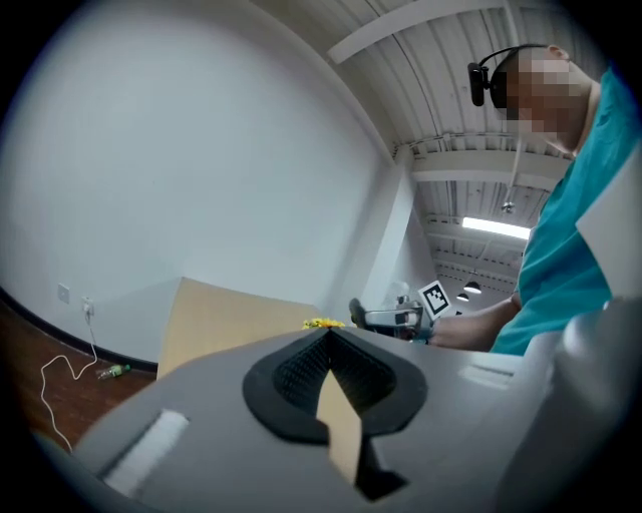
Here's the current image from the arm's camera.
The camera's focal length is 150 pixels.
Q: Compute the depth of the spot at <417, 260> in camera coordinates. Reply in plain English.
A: The spot at <417, 260> has a depth from the camera of 312.9 centimeters.
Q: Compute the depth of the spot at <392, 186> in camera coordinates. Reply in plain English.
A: The spot at <392, 186> has a depth from the camera of 155.3 centimeters.
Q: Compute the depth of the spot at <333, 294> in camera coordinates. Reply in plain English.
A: The spot at <333, 294> has a depth from the camera of 148.3 centimeters.
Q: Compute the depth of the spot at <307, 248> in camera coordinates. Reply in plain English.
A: The spot at <307, 248> has a depth from the camera of 118.1 centimeters.
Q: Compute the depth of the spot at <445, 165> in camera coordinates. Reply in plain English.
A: The spot at <445, 165> has a depth from the camera of 133.8 centimeters.
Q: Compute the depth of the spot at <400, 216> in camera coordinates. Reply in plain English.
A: The spot at <400, 216> has a depth from the camera of 162.3 centimeters.
